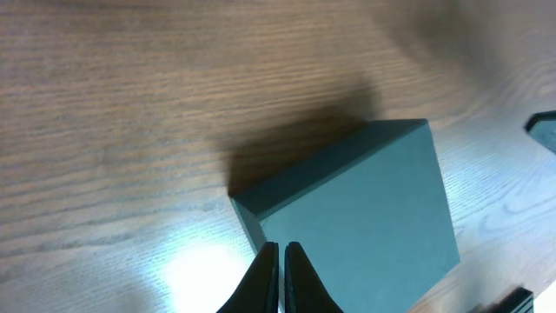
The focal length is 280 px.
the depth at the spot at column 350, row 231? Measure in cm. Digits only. 25.5
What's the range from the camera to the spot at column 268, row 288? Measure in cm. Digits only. 6.5
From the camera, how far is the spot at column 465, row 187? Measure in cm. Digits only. 46.8
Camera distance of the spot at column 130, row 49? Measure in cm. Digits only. 23.8
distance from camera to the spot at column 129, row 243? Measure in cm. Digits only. 25.2
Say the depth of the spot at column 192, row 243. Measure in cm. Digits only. 27.7
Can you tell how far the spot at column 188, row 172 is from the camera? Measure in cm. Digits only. 26.8
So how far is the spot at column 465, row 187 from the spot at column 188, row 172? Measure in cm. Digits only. 44.5
